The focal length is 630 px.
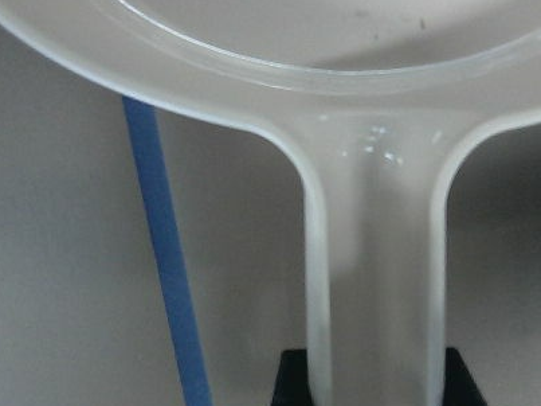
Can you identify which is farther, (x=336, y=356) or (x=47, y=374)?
(x=47, y=374)

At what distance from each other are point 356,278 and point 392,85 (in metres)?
0.066

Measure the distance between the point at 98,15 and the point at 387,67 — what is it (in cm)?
8.4

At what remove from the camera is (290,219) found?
0.228m

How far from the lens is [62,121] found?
22.4 centimetres

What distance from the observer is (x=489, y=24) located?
192mm

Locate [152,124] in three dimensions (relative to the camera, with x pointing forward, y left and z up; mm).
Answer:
(224, 41, 27)

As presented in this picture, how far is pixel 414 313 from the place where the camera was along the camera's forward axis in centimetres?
14.2

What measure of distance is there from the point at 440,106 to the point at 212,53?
0.074 metres

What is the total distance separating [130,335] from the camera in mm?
237

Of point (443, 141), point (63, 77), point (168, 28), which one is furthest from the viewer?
point (63, 77)

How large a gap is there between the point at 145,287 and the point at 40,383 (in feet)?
0.180

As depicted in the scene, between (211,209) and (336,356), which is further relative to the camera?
(211,209)

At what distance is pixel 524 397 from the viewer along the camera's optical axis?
0.239 m

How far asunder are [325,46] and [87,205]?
0.332ft

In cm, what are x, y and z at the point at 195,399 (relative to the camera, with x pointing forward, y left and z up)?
(24.1, 2.9, -7.5)

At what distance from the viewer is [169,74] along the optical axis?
160 millimetres

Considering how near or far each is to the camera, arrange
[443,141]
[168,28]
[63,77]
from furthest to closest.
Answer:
[63,77] > [168,28] > [443,141]

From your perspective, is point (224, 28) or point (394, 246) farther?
point (224, 28)

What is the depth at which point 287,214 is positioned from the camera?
22.8 cm

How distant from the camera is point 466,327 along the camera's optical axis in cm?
23.4

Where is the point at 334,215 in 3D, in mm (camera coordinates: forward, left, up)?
(143, -15, -3)

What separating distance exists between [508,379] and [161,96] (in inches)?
6.97
